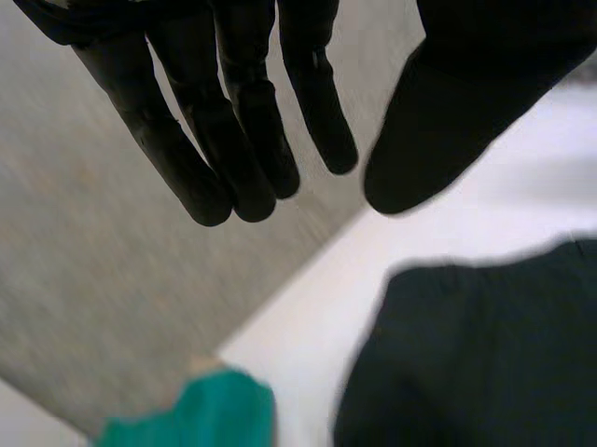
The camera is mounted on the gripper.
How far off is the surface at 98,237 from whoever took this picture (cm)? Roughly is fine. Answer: I'd say 62 centimetres.
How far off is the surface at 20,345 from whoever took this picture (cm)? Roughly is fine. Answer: I'd say 61 centimetres.
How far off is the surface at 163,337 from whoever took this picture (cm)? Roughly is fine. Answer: I'd say 70 centimetres.
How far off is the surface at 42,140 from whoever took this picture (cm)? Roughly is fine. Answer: I'd say 56 centimetres.
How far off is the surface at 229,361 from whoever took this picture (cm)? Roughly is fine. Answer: I'd say 65 centimetres.
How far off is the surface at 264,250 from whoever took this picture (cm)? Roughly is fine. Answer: I'd say 74 centimetres.
